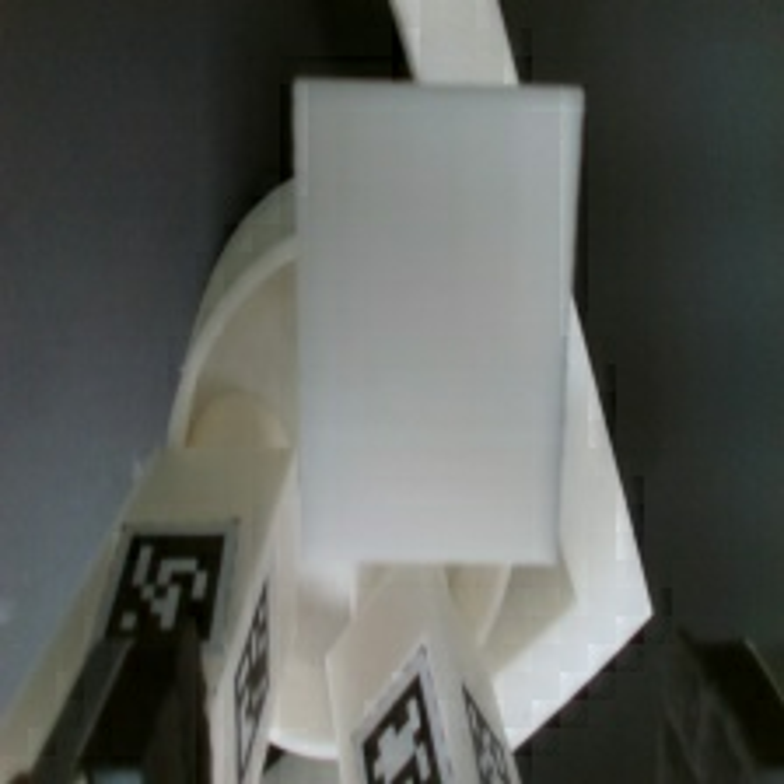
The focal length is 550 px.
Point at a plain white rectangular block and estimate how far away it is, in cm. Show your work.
Position in the image: (435, 225)
Edges: (299, 320), (565, 328)
Span in the image = sqrt((565 - 299)^2 + (328 - 320)^2) = 266 px
Physical span ≈ 3.4 cm
Distance from the camera = focal length * physical span / span in the image = 550 * 3.4 / 266 = 7.0 cm
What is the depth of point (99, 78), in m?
0.15
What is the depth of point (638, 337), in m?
0.19
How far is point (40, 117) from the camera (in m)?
0.15
